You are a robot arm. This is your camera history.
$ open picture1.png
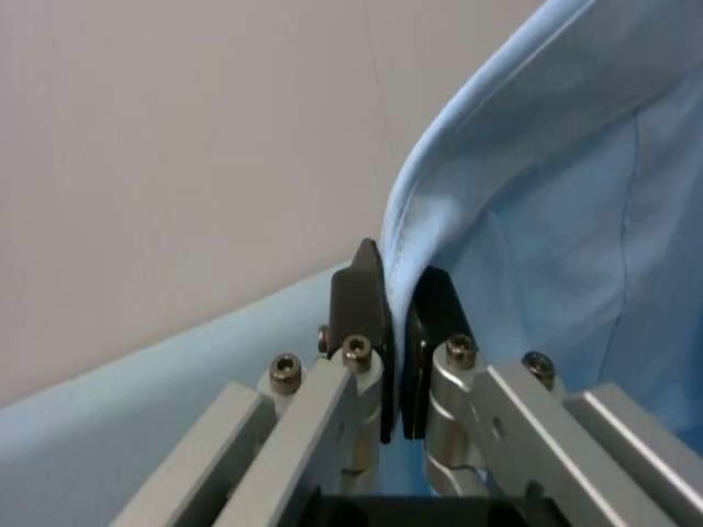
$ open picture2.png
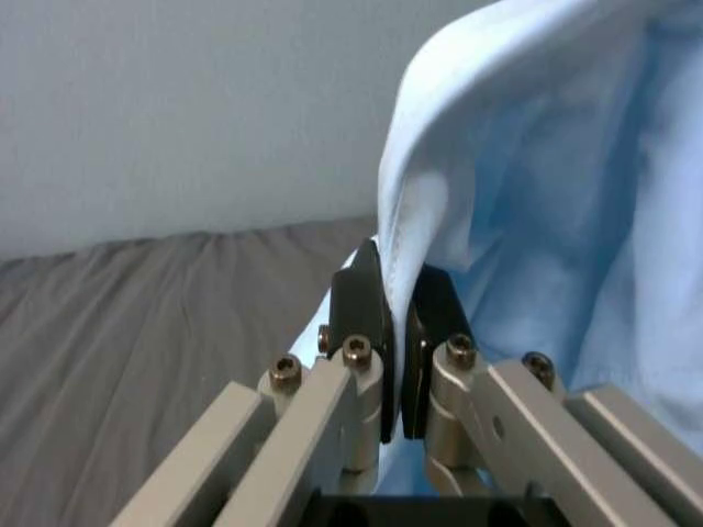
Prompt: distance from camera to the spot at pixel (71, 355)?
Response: 459 mm.

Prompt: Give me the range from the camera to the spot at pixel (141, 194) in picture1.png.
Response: 637 mm.

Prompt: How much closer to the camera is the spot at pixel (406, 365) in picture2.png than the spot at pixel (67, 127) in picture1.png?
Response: 487 mm.

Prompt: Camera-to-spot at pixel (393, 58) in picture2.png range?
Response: 432 mm.

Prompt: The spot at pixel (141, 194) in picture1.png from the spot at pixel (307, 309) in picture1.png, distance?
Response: 337 mm.

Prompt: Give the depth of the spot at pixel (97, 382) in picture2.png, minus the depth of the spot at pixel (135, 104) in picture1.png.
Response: -167 mm.

